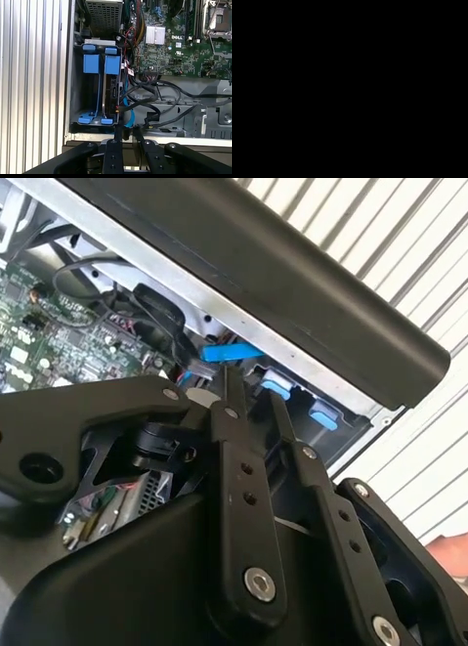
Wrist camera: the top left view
The width across the disk seen at (111,90) works out to 17mm.
The disk seen at (111,90) is at a depth of 214mm.
The span of the disk seen at (111,90) along its longest direction is 64mm.
